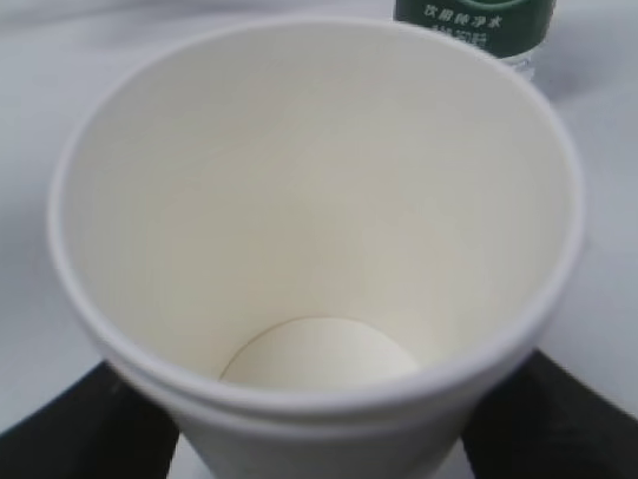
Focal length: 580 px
the spot at (x=604, y=421) camera range	79 mm
range to the spot at (x=184, y=112)	109 mm
farther one between the spot at (x=308, y=209) and the spot at (x=106, y=363)	the spot at (x=308, y=209)
the spot at (x=139, y=120)-the spot at (x=63, y=467) closer to camera	the spot at (x=63, y=467)
the spot at (x=619, y=411) observed depth	82 mm
d(the spot at (x=308, y=209), the spot at (x=139, y=120))	49 mm
range the spot at (x=63, y=467) to the spot at (x=106, y=363)	29 mm
